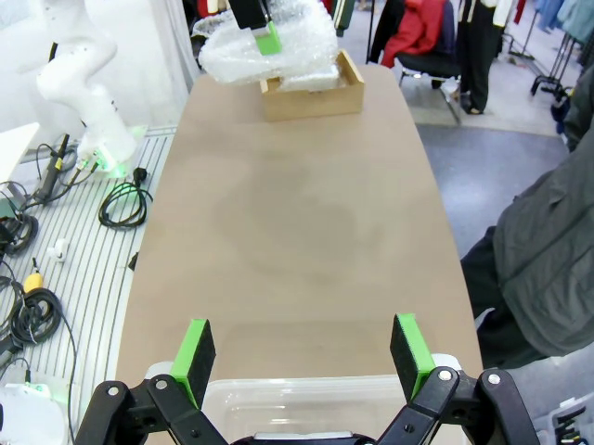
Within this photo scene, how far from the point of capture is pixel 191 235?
61.8 centimetres

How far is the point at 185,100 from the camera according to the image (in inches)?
82.03

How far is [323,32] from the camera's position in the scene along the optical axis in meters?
0.305

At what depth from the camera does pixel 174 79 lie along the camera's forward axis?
1.860 meters

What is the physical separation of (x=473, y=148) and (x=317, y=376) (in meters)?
2.087

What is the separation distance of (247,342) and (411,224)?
0.362 metres

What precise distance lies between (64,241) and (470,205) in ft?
6.268

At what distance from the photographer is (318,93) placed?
74.8 centimetres

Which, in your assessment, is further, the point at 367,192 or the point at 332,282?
the point at 367,192

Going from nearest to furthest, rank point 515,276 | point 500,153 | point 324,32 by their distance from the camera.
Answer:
point 324,32 → point 515,276 → point 500,153

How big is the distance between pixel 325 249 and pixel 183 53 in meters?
1.994

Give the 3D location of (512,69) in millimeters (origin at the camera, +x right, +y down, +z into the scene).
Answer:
(2262, -1699, 2763)

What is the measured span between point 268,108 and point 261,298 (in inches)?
17.88

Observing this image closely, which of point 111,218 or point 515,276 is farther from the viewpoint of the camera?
point 111,218

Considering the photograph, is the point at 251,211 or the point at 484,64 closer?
the point at 251,211

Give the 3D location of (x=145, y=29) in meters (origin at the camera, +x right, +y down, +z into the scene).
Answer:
(-0.842, -1.110, 1.501)

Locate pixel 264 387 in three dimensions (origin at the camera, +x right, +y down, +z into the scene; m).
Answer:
(-0.040, 0.187, 0.374)

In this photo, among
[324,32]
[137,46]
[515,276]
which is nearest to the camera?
[324,32]

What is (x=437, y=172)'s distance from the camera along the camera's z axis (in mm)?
1904

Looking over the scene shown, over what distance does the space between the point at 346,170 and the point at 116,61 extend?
1.735 m

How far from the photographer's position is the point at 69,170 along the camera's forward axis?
92.9 centimetres

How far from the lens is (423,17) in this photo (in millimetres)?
1829

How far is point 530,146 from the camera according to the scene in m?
2.065
